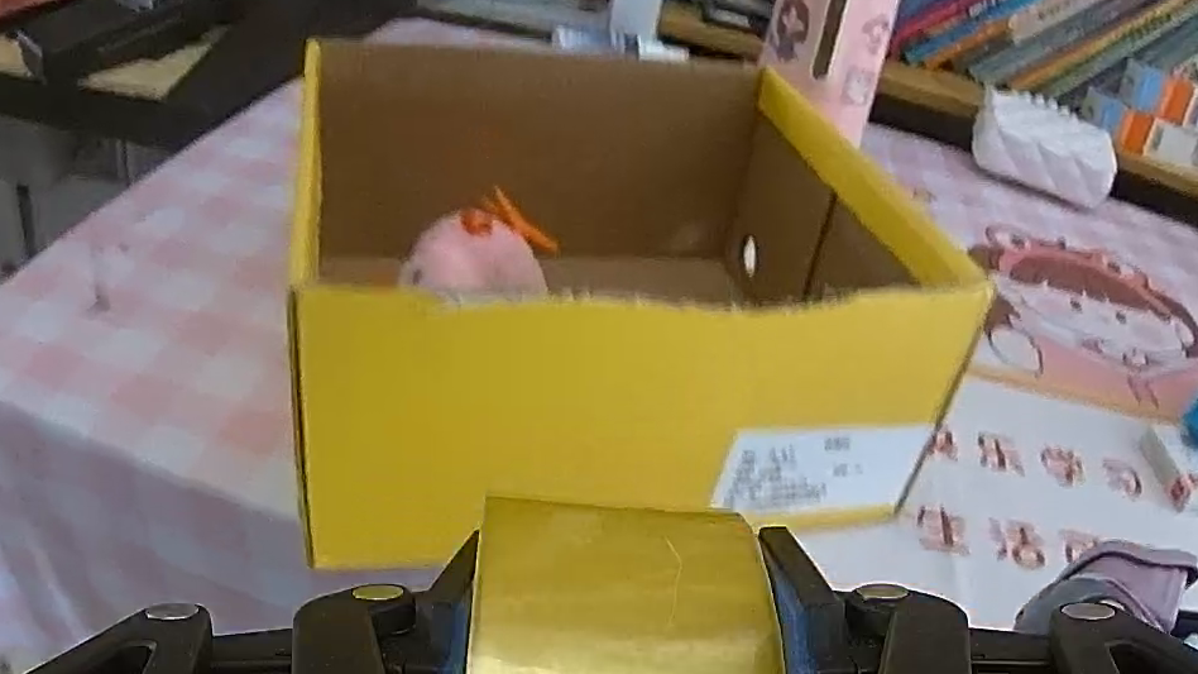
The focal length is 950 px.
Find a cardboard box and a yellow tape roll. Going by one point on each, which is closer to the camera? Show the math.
Cardboard box: pixel (757, 325), depth ≈ 29.1 cm
Yellow tape roll: pixel (623, 651), depth ≈ 9.6 cm
Depths: 9.6 < 29.1
Closer: yellow tape roll
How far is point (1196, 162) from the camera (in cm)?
77.9
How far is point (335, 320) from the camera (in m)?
0.248
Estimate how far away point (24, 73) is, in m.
0.574
